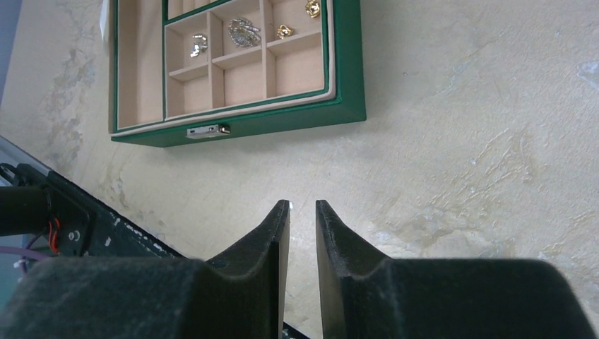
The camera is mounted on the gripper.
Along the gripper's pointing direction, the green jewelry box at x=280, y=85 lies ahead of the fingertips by 11.1cm.
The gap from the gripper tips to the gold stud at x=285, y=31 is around 14.1cm.
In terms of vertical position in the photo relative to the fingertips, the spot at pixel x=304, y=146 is further up.
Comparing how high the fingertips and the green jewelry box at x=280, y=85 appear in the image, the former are lower.
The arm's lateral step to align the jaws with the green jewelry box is 1.7cm left.
